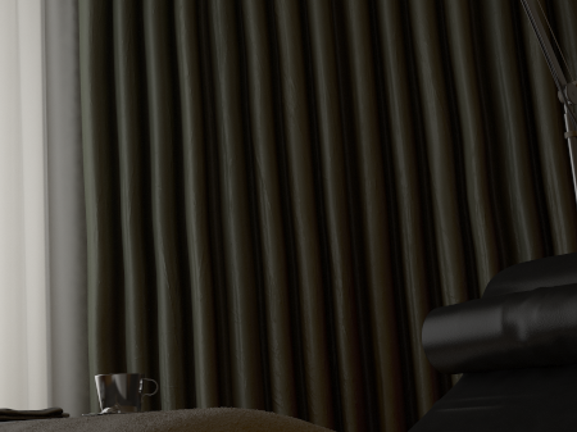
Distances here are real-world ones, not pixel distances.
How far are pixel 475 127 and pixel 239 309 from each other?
2.63ft

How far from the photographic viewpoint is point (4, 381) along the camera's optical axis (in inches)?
119

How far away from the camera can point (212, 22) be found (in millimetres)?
3232

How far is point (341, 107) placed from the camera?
3250mm

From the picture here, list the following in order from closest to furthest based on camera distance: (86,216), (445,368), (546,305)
(546,305), (445,368), (86,216)

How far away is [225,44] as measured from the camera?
10.5 ft

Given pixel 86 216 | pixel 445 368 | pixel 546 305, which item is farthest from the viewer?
pixel 86 216

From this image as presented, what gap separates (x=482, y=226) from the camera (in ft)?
10.1

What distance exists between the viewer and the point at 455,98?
10.5 feet

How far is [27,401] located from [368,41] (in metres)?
1.37

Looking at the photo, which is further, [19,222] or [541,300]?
[19,222]

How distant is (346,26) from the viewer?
3238 millimetres

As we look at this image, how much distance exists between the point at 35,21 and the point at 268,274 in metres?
1.03

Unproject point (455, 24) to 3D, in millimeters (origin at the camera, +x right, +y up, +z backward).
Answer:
(461, 530, -3173)

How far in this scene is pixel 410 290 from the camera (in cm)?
311

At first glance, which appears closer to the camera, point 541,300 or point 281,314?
point 541,300

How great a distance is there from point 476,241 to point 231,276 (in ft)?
2.15

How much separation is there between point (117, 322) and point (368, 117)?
90cm

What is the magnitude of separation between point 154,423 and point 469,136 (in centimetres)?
206

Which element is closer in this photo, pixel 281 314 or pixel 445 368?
pixel 445 368

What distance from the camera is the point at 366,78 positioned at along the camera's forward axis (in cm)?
318

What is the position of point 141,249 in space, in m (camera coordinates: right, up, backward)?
(-0.41, -0.09, -3.13)

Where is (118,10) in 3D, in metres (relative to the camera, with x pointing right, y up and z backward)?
(-0.49, 0.60, -3.24)
